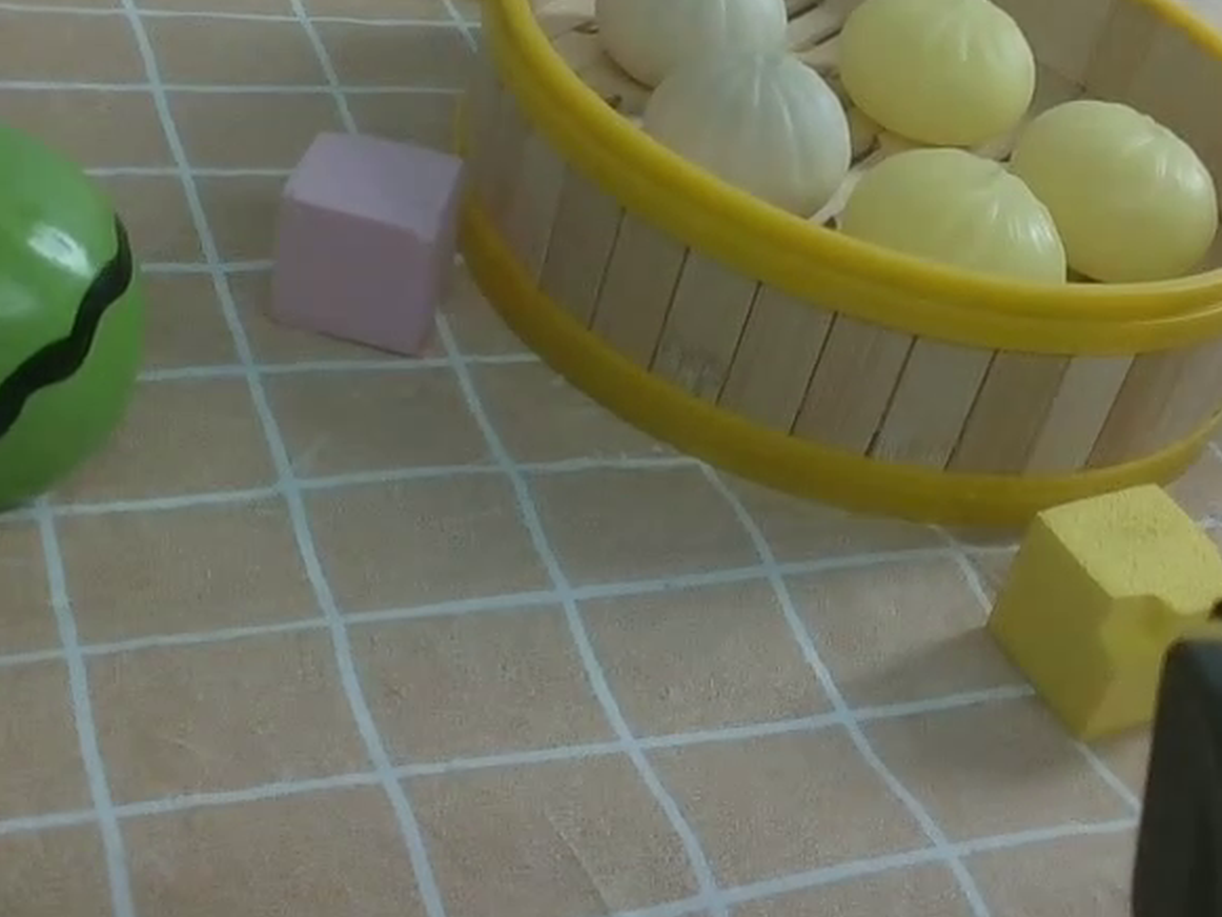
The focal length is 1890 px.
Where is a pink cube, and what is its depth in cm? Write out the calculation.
Pixel: (373, 192)
Opposite edges: (344, 339), (384, 139)
Span in pixels = √((384 - 344)² + (339 - 139)²) = 204 px
Real span ≈ 4.7 cm
Depth = focal length · real span / span in pixels = 1890 · 4.7 / 204 = 43.5 cm
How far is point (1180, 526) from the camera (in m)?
0.40
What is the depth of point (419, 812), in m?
0.34
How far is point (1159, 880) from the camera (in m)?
0.11
